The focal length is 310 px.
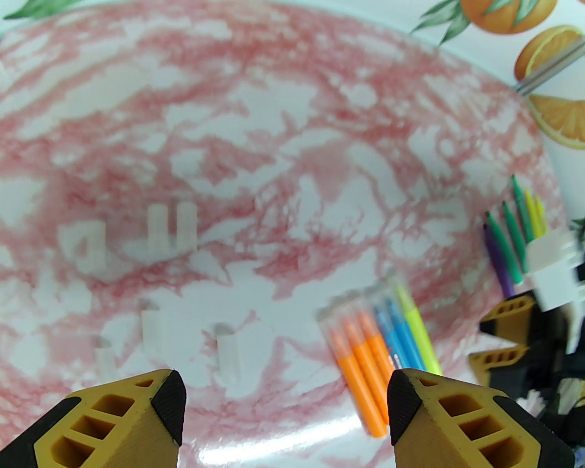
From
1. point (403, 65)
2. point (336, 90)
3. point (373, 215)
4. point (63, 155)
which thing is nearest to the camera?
point (63, 155)

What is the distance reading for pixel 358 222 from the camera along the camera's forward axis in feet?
0.914

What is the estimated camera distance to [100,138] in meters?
0.223

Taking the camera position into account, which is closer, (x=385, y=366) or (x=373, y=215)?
(x=385, y=366)

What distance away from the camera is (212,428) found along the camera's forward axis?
198 millimetres

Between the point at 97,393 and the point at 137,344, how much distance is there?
0.485 feet

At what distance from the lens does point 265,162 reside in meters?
0.264

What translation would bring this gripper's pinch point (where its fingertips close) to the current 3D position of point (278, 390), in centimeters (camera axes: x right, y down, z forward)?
(0.0, 7.6, 12.9)

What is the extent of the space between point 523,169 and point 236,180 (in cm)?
52.0

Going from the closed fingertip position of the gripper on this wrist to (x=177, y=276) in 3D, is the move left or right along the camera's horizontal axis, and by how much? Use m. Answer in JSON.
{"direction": "left", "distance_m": 0.074}

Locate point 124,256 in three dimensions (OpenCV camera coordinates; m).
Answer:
(-0.121, 0.016, 0.210)

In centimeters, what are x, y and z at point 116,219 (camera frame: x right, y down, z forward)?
(-13.0, -1.3, 21.4)

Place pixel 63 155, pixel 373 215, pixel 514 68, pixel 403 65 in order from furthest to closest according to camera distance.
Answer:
pixel 514 68 > pixel 403 65 > pixel 373 215 > pixel 63 155

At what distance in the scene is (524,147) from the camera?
45.9 cm

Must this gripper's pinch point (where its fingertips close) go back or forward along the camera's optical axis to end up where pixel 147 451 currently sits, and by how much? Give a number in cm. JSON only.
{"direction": "back", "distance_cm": 3.3}

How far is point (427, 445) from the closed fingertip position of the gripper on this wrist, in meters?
0.054

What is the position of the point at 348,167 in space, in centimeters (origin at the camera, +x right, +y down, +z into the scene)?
(6.2, -6.5, 29.0)

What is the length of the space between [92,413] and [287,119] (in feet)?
0.919

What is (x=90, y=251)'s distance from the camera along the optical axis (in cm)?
20.2

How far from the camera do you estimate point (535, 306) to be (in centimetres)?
19.5

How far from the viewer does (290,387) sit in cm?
22.5

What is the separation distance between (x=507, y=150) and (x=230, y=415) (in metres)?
0.567

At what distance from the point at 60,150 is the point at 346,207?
0.881ft

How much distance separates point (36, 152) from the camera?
0.653ft

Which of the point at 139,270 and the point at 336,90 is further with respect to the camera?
the point at 336,90

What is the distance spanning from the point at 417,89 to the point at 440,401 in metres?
0.414
